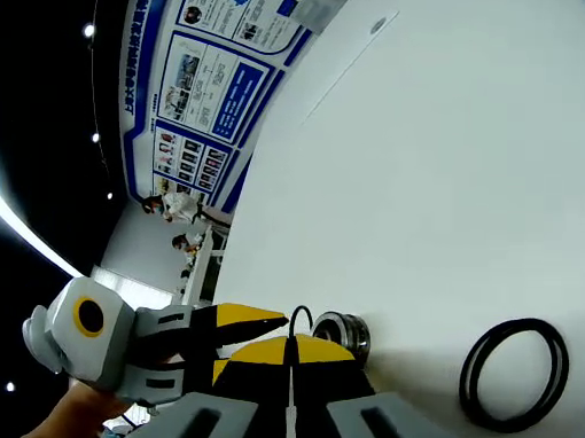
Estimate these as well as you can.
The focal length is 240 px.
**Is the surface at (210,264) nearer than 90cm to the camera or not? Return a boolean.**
False

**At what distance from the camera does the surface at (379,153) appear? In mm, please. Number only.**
188

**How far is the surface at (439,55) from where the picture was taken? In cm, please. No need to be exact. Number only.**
14

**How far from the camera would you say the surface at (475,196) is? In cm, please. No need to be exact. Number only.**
10

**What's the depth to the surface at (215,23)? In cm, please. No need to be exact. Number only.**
150

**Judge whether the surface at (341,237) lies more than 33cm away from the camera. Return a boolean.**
False

